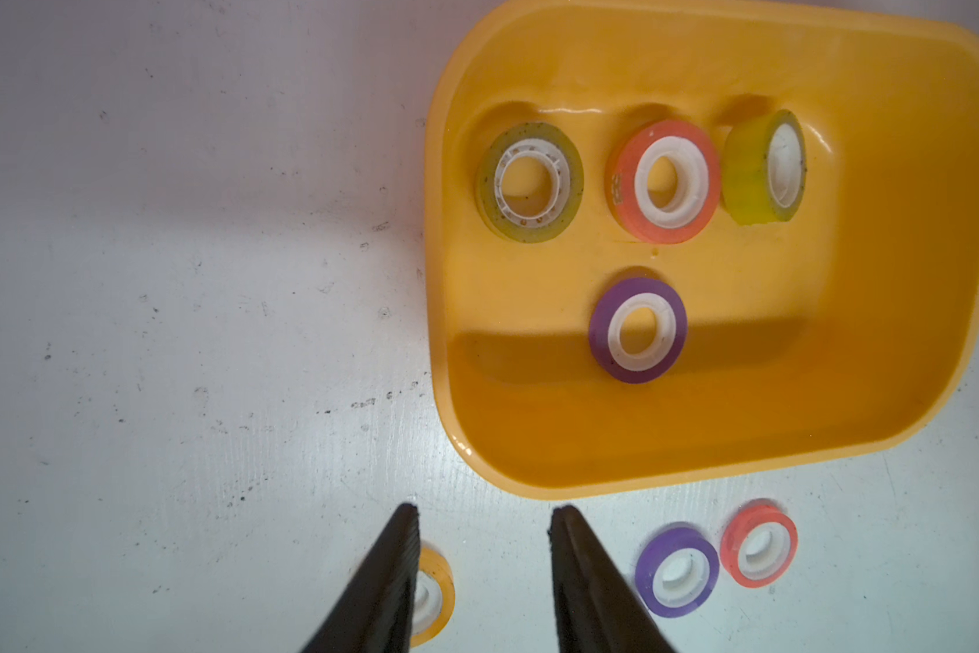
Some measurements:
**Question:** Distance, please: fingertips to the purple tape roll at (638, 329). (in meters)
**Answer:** roughly 0.150 meters

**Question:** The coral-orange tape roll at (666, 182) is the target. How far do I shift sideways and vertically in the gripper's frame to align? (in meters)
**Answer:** right by 0.094 meters; up by 0.052 meters

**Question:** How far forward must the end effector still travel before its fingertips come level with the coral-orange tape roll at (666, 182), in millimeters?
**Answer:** roughly 141 millimeters

